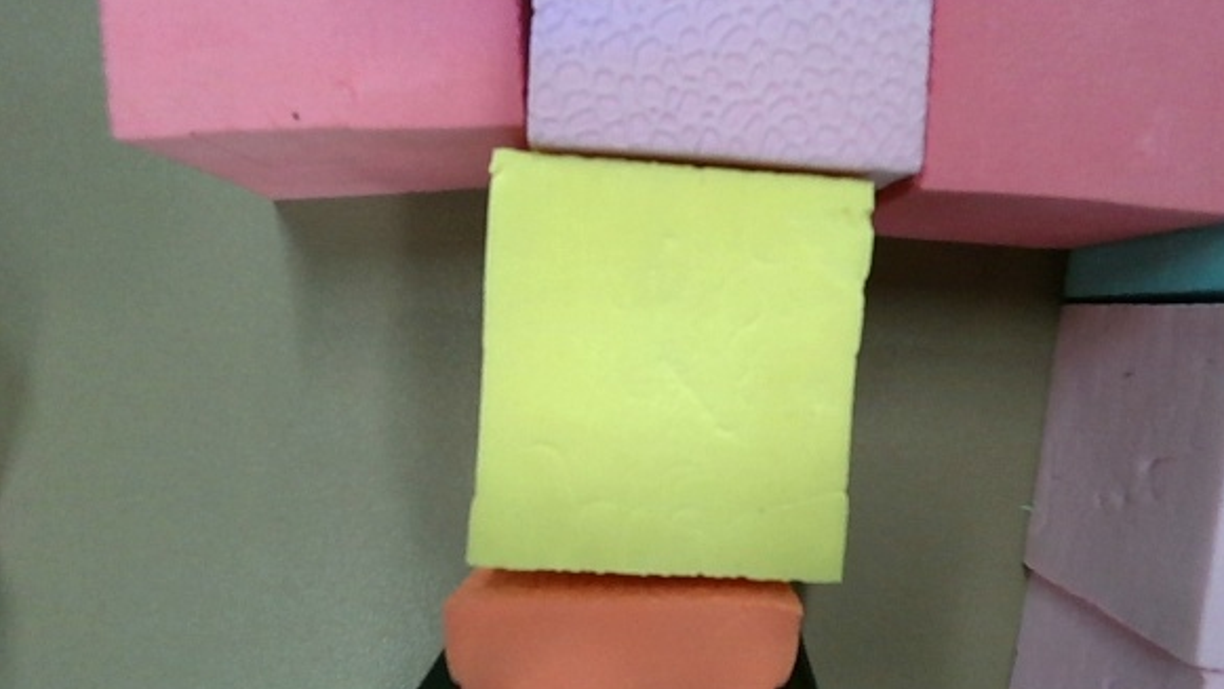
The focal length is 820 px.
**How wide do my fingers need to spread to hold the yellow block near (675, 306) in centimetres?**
5.7

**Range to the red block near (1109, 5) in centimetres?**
12.7

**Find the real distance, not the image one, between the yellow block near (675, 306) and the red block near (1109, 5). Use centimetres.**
8.3

